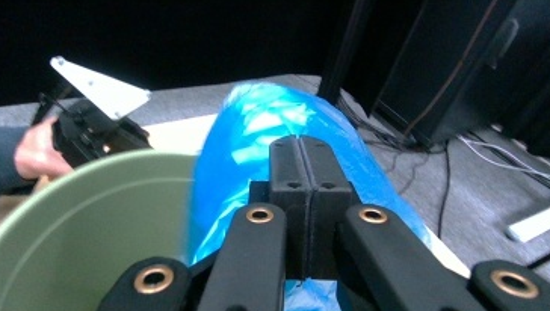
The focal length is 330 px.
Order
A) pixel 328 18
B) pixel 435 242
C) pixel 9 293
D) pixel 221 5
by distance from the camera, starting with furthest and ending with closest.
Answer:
1. pixel 328 18
2. pixel 221 5
3. pixel 435 242
4. pixel 9 293

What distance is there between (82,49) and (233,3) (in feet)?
2.072

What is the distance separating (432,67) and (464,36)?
0.168 meters

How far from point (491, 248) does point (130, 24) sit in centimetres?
166.5

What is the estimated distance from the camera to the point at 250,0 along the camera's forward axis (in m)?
1.424

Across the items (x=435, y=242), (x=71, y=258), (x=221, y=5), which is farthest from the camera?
(x=221, y=5)

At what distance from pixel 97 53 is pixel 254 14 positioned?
2.256 feet

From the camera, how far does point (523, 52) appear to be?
5.035 feet

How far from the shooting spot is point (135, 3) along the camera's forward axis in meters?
1.184

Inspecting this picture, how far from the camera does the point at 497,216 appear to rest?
4.865 feet

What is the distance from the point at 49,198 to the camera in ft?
0.754

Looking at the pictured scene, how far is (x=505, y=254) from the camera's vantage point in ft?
4.354

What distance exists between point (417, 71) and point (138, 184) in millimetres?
1470

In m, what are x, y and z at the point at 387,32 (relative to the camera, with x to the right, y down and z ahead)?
(0.490, -0.538, 1.435)

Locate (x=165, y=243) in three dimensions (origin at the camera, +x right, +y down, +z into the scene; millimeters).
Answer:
(-109, 88, 324)

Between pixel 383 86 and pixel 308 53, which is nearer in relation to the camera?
pixel 383 86

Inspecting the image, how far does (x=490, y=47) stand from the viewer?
1.280 m

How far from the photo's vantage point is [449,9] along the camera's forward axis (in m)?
1.286

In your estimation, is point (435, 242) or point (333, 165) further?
point (435, 242)

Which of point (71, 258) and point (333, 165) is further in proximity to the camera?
point (71, 258)

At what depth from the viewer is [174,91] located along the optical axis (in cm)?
146.7

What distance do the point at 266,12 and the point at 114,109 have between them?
1.348 metres

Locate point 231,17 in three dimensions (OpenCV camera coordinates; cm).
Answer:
(-19.0, -61.1, 143.0)
